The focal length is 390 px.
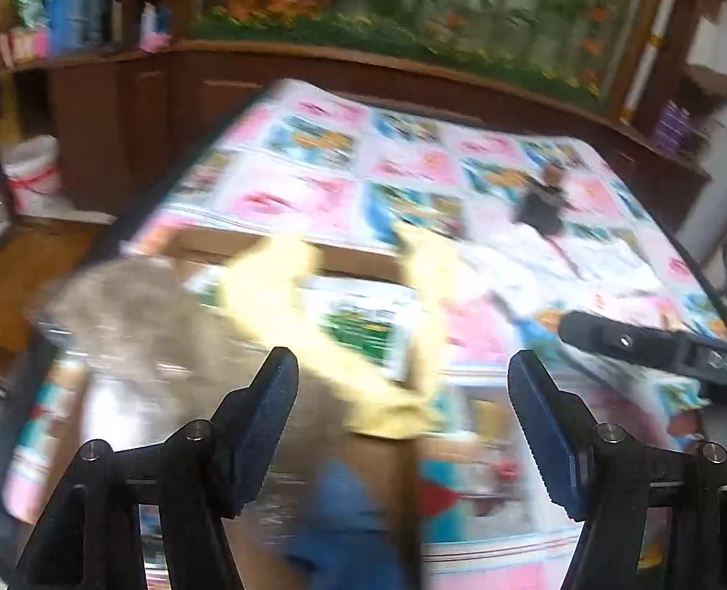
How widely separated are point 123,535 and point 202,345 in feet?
0.486

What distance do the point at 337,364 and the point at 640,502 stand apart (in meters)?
0.171

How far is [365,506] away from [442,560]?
0.261 feet

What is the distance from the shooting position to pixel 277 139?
50.1cm

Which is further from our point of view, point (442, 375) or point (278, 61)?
point (278, 61)

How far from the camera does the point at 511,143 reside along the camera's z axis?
678mm

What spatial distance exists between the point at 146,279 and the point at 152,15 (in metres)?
1.458

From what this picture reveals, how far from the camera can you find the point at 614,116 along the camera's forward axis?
122.2cm

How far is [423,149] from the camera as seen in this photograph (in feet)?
1.909

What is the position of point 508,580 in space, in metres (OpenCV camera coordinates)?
(0.082, 0.179, 0.178)

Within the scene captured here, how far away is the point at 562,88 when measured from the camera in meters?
1.214

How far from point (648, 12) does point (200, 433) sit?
1.783 m

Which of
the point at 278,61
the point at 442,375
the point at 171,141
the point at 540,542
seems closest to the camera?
the point at 540,542

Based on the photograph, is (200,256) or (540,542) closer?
(540,542)

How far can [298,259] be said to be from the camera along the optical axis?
0.271 m

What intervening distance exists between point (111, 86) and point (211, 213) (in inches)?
48.68

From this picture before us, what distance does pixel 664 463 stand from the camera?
60 millimetres

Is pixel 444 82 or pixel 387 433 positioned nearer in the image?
pixel 387 433

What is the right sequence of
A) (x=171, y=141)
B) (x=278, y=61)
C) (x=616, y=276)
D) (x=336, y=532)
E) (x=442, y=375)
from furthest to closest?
(x=171, y=141) > (x=278, y=61) > (x=616, y=276) > (x=442, y=375) > (x=336, y=532)

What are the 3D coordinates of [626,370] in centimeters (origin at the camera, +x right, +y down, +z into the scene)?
(25.1, 7.9, 31.0)

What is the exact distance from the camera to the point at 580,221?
51.0 centimetres

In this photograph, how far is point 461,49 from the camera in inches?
46.70

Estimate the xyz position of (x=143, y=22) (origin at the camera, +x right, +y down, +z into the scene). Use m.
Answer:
(-0.871, -0.987, 1.021)
